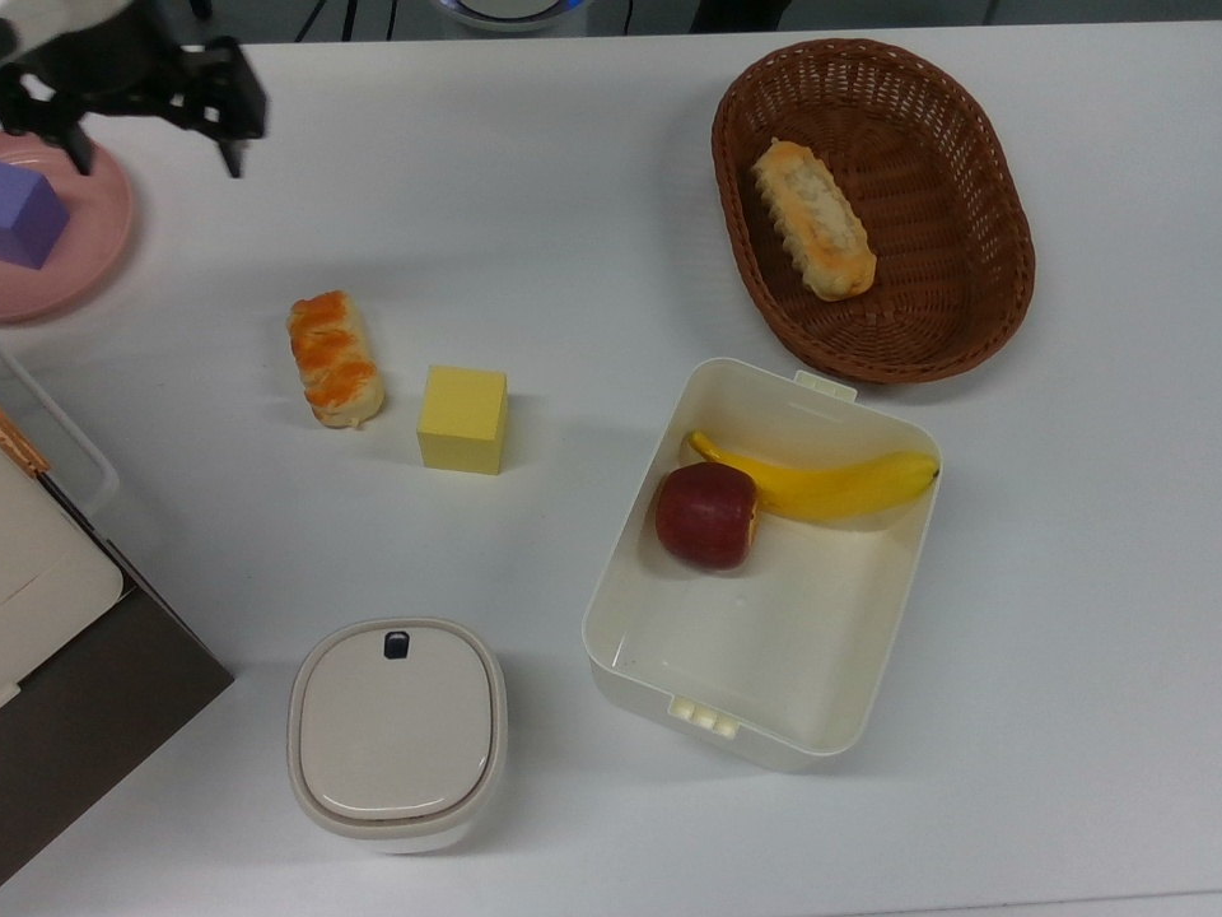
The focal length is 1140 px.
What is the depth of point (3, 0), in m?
0.509
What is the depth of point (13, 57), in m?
0.619
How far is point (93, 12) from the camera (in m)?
0.541
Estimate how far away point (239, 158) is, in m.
0.705
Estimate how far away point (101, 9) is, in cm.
54.3
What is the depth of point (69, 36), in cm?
55.6
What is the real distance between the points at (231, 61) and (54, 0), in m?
0.117
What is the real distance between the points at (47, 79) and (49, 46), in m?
0.033
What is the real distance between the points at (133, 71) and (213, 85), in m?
0.047
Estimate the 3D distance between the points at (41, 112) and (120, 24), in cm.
13.4
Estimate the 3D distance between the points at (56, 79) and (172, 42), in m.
0.066
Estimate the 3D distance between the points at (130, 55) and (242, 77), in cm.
7.4
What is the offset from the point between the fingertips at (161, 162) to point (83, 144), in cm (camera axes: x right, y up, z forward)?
-4.3, 0.7, -1.4
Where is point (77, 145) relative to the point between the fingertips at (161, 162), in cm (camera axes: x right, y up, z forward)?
-4.1, 0.3, -2.6
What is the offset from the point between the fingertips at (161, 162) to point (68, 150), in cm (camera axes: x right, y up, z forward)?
-4.4, -0.1, -3.1
